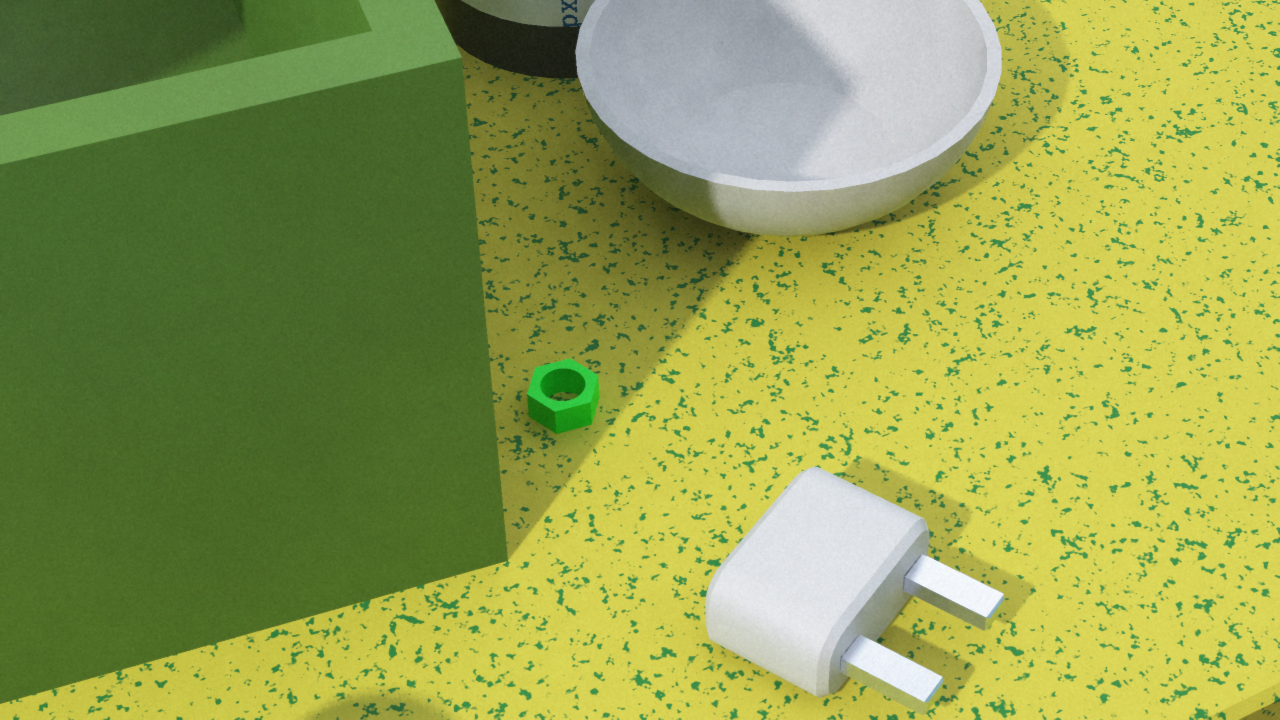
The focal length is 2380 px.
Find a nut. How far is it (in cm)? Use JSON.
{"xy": [559, 382], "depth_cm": 47.5}
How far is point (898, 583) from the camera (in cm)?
42.8
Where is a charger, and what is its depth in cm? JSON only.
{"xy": [836, 591], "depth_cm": 41.6}
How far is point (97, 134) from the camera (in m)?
0.35
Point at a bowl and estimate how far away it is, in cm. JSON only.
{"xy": [788, 102], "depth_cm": 53.3}
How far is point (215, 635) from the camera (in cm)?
43.3
